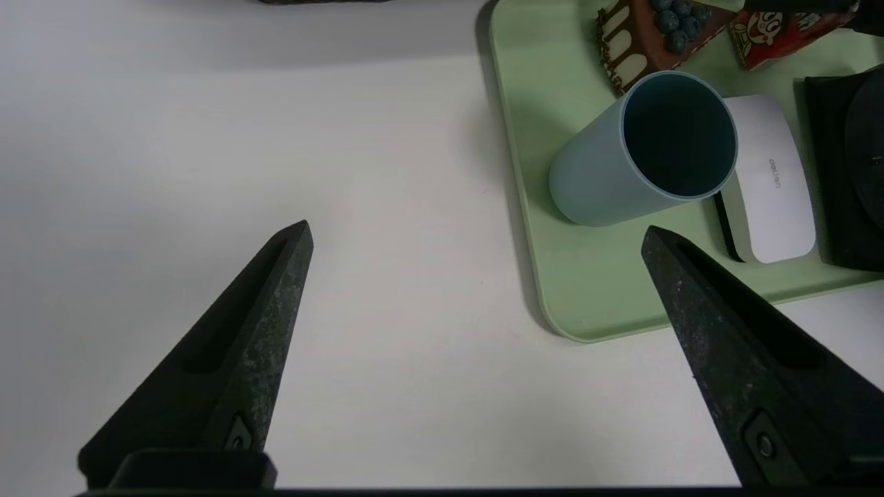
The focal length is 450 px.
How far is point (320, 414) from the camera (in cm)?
28.2
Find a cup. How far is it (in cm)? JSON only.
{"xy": [649, 159], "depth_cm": 29.8}
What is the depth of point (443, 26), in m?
0.335
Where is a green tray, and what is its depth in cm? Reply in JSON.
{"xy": [599, 302], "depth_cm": 32.4}
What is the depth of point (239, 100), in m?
0.300
